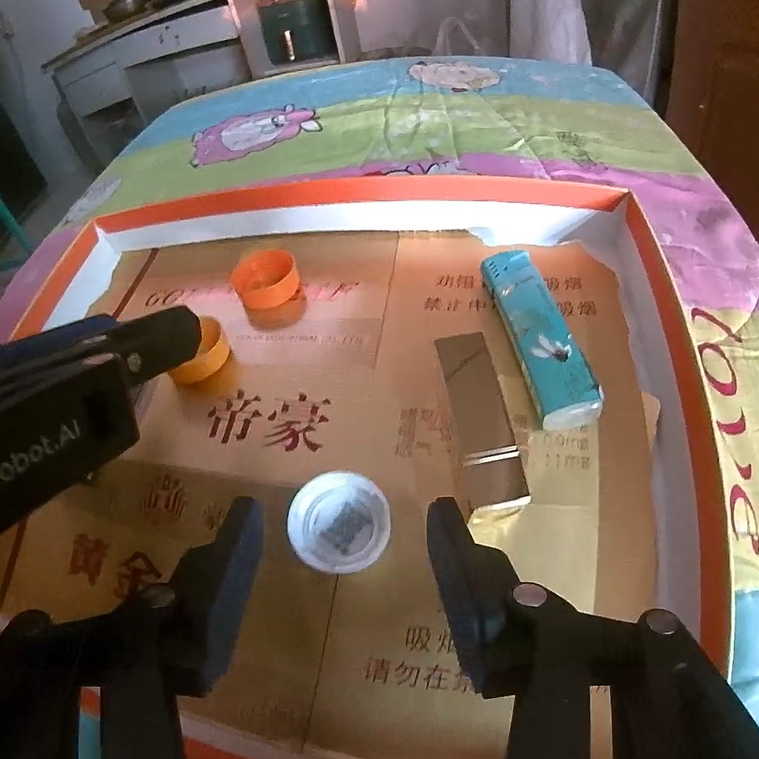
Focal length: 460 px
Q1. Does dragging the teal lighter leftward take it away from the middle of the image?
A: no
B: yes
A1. A

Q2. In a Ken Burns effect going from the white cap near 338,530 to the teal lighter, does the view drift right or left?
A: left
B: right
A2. B

